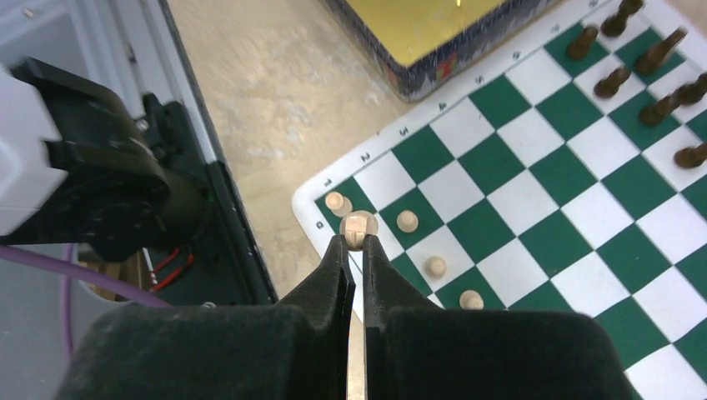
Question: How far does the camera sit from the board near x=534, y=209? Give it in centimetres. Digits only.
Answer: 26.8

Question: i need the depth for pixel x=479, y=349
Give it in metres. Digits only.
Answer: 0.032

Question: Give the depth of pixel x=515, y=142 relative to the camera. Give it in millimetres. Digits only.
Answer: 278

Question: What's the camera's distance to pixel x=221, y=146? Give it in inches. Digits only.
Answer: 12.6

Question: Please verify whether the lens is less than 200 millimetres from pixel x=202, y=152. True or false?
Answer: false

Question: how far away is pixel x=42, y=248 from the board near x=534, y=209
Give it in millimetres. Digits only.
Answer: 418

